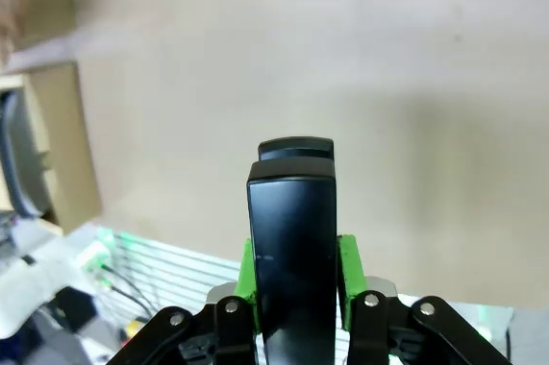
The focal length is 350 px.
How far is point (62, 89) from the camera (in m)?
0.401
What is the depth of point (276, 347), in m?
0.116
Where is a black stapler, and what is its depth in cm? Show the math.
Position in the image: (292, 215)
Opposite edges: (254, 263), (335, 258)
Span in pixels = √((335 - 254)² + (263 - 258)²) = 81 px
Physical span ≈ 2.7 cm
Distance = focal length × physical span / span in pixels = 350 × 2.7 / 81 = 11.7 cm
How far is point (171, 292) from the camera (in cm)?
73.7
